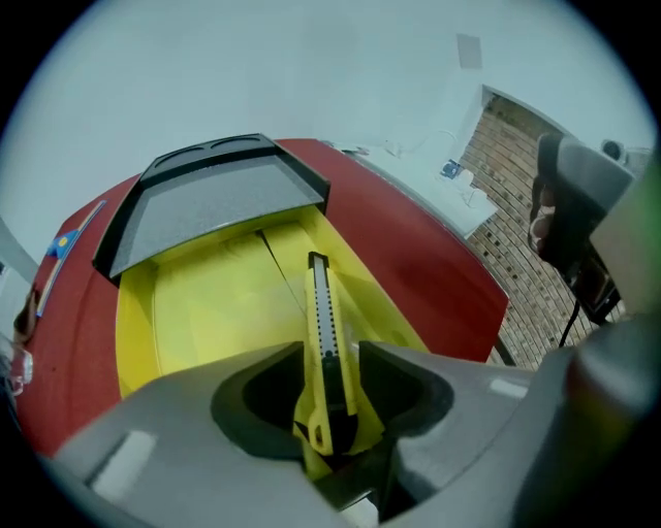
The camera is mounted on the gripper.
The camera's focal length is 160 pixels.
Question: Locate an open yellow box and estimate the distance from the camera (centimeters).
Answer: (206,308), 11.1 centimetres

